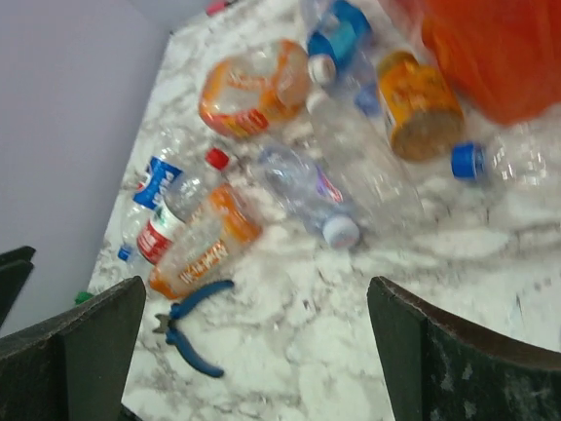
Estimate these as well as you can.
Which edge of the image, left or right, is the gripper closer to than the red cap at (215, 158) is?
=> Right
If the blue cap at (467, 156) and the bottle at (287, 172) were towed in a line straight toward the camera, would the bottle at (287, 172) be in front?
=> No
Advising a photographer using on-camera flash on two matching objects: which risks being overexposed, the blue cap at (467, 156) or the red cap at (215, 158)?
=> The blue cap
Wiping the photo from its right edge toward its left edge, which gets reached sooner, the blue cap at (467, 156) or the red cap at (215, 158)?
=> The blue cap
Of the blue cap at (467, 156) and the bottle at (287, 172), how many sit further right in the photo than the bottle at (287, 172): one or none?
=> One
